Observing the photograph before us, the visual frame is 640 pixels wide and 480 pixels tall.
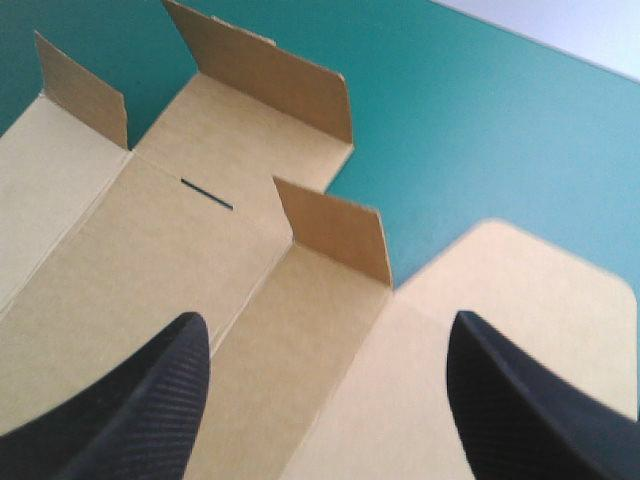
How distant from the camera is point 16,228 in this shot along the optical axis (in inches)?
17.40

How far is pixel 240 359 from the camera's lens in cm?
38.0

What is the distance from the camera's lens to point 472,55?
472 millimetres

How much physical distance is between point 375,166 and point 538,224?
5.54 inches

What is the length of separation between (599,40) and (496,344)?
1.530ft

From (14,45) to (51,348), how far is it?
0.34 metres

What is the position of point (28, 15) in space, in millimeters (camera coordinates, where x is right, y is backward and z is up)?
(-323, -553, 224)

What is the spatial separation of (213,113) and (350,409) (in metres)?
0.29

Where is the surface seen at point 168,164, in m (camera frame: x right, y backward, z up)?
(-0.138, -0.455, 0.048)

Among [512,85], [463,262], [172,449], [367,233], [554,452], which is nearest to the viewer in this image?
[554,452]

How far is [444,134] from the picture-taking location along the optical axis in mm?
441

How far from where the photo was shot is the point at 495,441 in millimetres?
93

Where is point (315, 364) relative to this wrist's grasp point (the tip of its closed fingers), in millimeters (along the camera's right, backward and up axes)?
(-4, -251, -79)

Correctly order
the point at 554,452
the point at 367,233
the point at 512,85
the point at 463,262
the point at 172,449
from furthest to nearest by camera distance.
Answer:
1. the point at 512,85
2. the point at 463,262
3. the point at 367,233
4. the point at 172,449
5. the point at 554,452

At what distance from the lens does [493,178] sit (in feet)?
1.38

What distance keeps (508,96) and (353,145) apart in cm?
14.7

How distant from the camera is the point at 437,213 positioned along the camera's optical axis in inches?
16.22

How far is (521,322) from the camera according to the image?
0.37 meters

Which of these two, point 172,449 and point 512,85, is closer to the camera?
point 172,449

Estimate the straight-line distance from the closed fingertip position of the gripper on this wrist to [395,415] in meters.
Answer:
0.26

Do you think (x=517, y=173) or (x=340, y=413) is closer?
(x=340, y=413)

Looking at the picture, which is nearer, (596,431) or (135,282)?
(596,431)

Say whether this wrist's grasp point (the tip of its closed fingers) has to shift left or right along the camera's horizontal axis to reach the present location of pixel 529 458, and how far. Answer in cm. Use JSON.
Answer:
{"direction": "right", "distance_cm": 3.2}

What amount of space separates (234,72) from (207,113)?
1.92 inches

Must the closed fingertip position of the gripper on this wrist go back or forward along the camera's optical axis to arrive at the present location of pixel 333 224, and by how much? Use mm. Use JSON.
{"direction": "forward", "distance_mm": 235}

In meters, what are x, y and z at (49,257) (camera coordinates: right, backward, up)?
(-0.232, -0.430, -0.035)

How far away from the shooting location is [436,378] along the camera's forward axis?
0.36 meters
